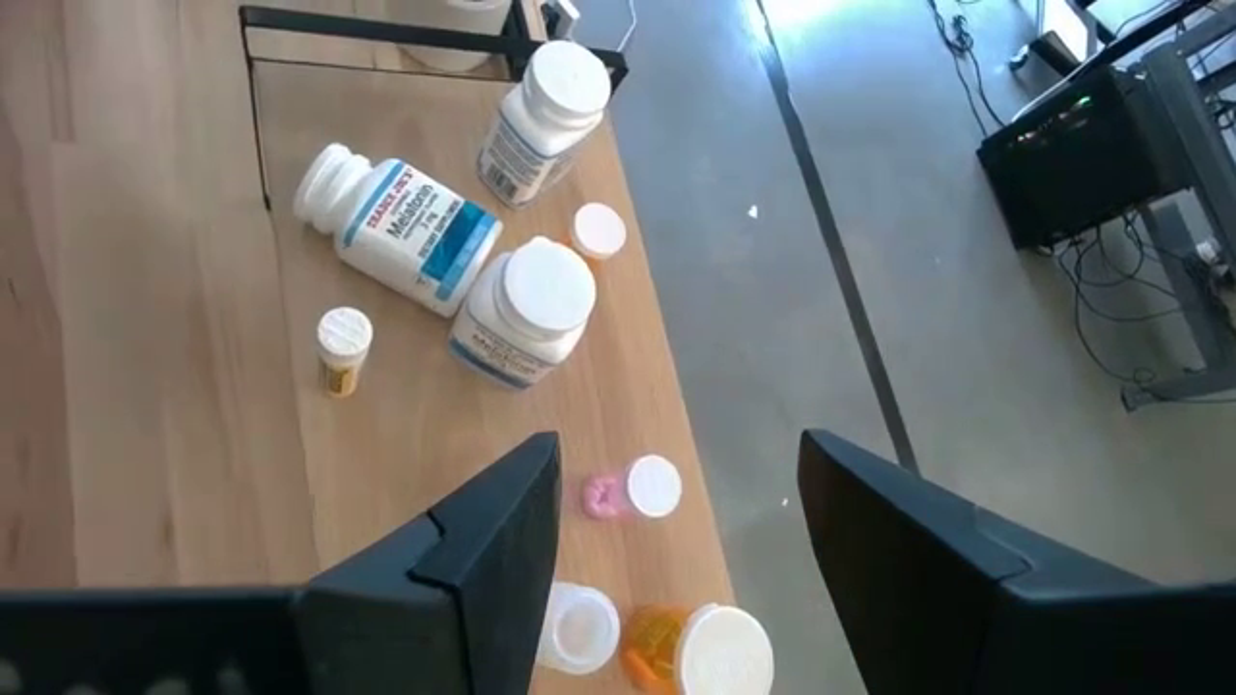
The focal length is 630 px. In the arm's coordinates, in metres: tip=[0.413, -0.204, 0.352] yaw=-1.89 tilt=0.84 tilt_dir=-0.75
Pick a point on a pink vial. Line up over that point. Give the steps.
Pink vial: at (642, 491)
Where the gripper would land: (414, 558)
Offset right in the picture ~ 0.064 m
Offset up in the picture ~ 0.019 m
Picture right, in the arm's axes = (cos(yaw), sin(yaw)) = (cos(-1.89), sin(-1.89)) = (-0.314, -0.949)
Picture up, in the arm's axes = (-sin(yaw), cos(yaw)) = (0.949, -0.314)
Move = offset right * picture right + offset up * picture up = 0.064 * (-0.314, -0.949) + 0.019 * (0.949, -0.314) = (-0.002, -0.067) m
New position = tip + move = (0.413, -0.204) + (-0.002, -0.067) = (0.411, -0.271) m
Distance to move = sqrt((-0.002)**2 + (-0.067)**2) = 0.067 m
Lined up to begin with (within 0.02 m)? 0.067 >= 0.02, so no
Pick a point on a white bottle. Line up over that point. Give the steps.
White bottle: at (414, 234)
Where the gripper would land: (414, 558)
Offset right in the picture ~ -0.042 m
Offset up in the picture ~ 0.126 m
Picture right, in the arm's axes = (cos(yaw), sin(yaw)) = (cos(-1.89), sin(-1.89)) = (-0.314, -0.949)
Picture up, in the arm's axes = (-sin(yaw), cos(yaw)) = (0.949, -0.314)
Move = offset right * picture right + offset up * picture up = -0.042 * (-0.314, -0.949) + 0.126 * (0.949, -0.314) = (0.133, 0.000) m
New position = tip + move = (0.413, -0.204) + (0.133, 0.000) = (0.546, -0.204) m
Distance to move = sqrt(0.133**2 + 0.000**2) = 0.133 m
Lined up to begin with (within 0.02 m)? 0.133 >= 0.02, so no
